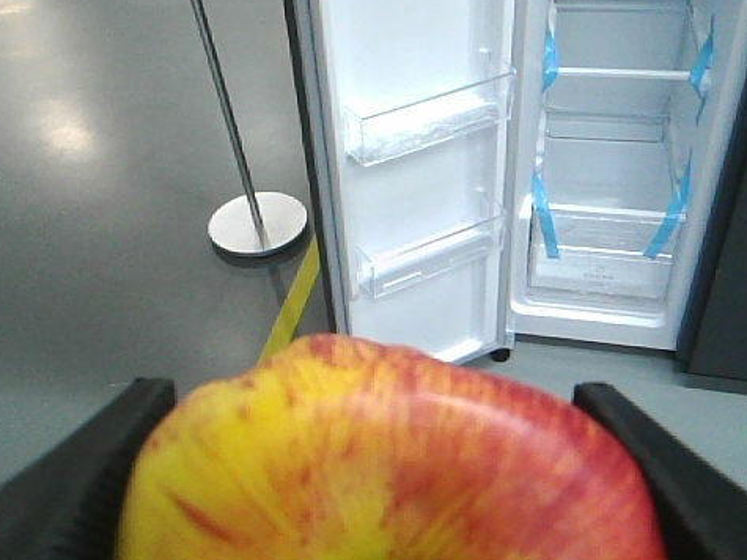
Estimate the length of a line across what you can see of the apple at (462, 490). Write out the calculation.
Real size ≈ 5.8 cm
Edge pixels: (129, 490), (647, 490)
Size in the image = 647 - 129 = 518 px
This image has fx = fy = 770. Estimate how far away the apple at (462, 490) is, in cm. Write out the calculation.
Distance = focal length · real size / size in the image = 770 · 5.8 / 518 = 8.6 cm
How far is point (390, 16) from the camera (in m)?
1.10
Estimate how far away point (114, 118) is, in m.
2.73
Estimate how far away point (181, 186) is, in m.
2.37
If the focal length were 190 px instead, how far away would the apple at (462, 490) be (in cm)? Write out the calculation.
Distance = focal length · real size / size in the image = 190 · 5.8 / 518 = 2.1 cm
